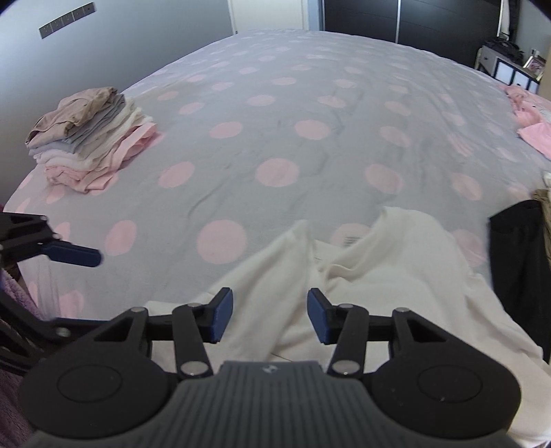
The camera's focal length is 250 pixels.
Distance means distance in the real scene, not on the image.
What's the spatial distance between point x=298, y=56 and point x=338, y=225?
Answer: ~32.5 in.
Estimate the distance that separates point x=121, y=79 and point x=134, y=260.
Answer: ~73.8 in.
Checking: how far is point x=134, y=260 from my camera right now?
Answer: ~13.4 in.
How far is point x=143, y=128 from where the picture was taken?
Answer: ~20.0 in.
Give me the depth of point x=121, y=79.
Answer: ~57.1 in.
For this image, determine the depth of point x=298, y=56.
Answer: ~32.6 in.
